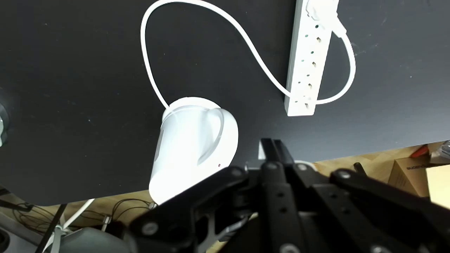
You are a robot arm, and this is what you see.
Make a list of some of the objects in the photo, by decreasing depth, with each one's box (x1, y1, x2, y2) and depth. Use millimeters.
1. cardboard box: [388, 156, 429, 197]; 1658 mm
2. white electric kettle: [149, 97, 238, 205]; 415 mm
3. white power strip: [284, 0, 339, 116]; 403 mm

